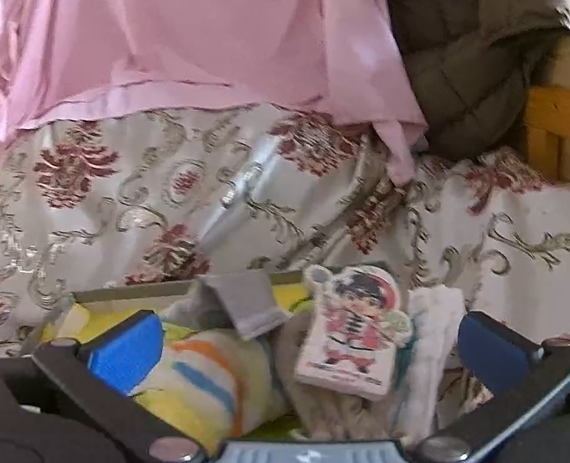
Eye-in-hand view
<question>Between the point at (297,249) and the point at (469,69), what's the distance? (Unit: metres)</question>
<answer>Just about 0.343 m.</answer>
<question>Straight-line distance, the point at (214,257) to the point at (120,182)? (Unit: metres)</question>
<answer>Somewhere around 0.197 m.</answer>
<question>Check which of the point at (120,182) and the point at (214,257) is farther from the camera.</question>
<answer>The point at (120,182), it's more distant.</answer>
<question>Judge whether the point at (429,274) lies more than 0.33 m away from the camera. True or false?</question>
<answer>True.</answer>
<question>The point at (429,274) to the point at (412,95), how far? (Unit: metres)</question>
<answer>That's roughly 0.297 m.</answer>
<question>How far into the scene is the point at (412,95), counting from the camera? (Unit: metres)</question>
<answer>Approximately 0.643 m.</answer>
